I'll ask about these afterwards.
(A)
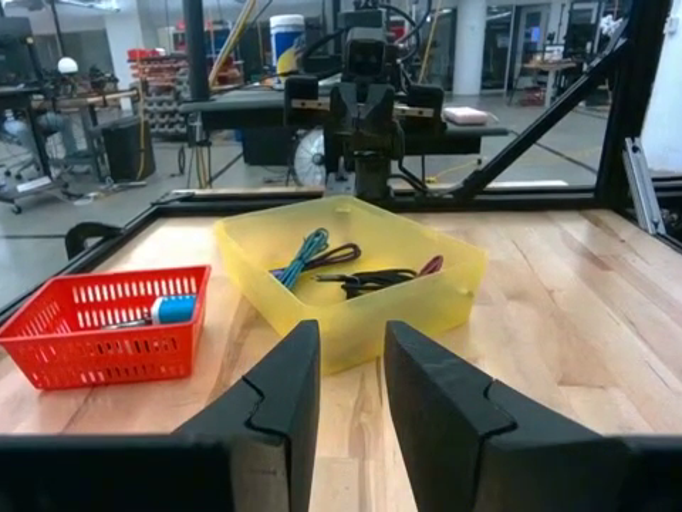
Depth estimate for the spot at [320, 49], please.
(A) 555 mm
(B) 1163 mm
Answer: A
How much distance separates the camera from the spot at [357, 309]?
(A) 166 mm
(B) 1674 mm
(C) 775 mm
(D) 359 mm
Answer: D
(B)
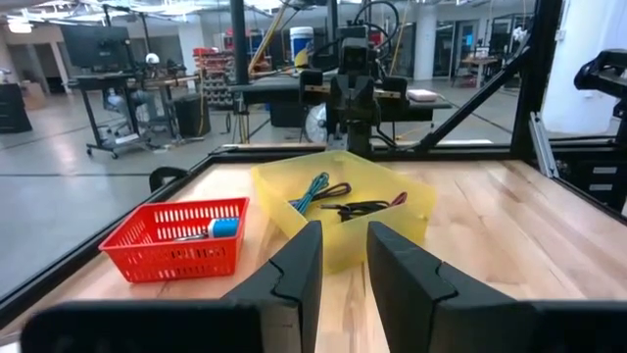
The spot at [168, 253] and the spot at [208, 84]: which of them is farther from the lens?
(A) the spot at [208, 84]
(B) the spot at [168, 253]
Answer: A
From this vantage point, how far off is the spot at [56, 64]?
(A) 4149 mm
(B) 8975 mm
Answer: A
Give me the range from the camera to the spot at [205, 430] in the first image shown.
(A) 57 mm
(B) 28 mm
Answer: A
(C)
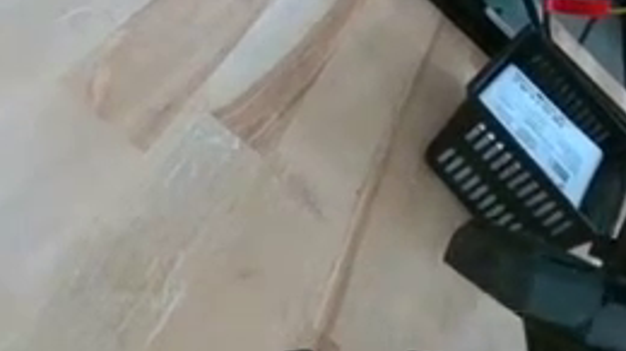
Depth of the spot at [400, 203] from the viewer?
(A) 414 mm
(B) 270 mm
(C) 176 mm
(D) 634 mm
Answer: A
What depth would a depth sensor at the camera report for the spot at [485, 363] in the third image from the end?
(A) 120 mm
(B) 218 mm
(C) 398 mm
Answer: C
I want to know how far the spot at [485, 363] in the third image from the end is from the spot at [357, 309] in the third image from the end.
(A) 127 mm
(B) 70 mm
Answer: A
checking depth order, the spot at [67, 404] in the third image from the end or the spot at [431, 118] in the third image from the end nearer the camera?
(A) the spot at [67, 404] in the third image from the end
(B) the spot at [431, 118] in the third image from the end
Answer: A
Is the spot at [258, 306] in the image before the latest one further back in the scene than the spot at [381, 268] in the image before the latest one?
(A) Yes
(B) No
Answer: B
